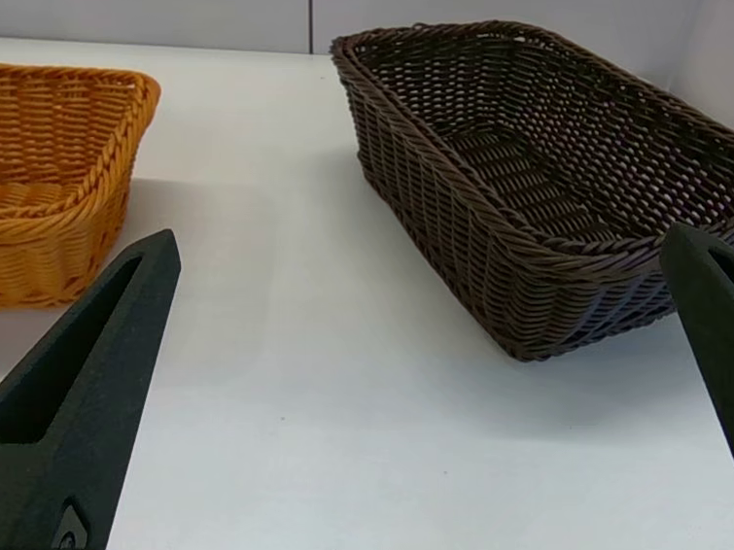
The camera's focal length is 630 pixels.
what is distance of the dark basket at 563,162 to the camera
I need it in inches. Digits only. 20.6
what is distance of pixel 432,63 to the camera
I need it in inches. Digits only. 20.9
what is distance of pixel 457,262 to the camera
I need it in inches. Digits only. 15.1
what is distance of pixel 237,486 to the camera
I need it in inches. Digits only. 11.7
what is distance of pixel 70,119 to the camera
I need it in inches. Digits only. 17.9
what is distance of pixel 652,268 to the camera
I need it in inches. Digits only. 12.1
